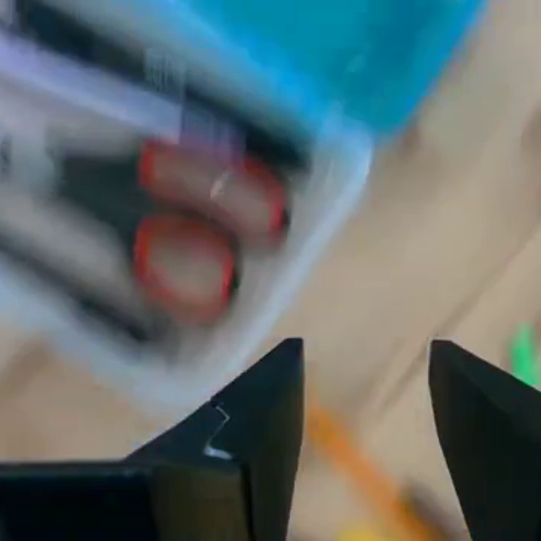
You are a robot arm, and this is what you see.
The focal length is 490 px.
### Distance from the end of the fingers to the tray @ (x=241, y=334), please.
[a] 6.0 centimeters
[b] 4.3 centimeters
[c] 8.5 centimeters
[d] 11.9 centimeters
d

